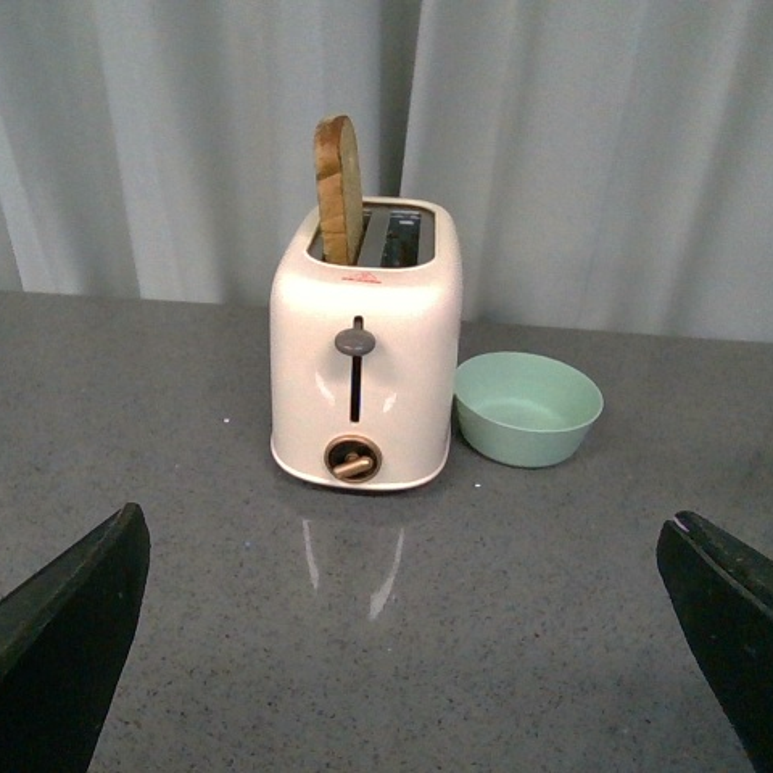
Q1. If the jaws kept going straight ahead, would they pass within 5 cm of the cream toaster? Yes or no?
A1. No

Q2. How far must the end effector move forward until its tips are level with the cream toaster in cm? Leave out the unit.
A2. 26.4

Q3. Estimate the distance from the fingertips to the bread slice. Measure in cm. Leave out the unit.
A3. 34.7

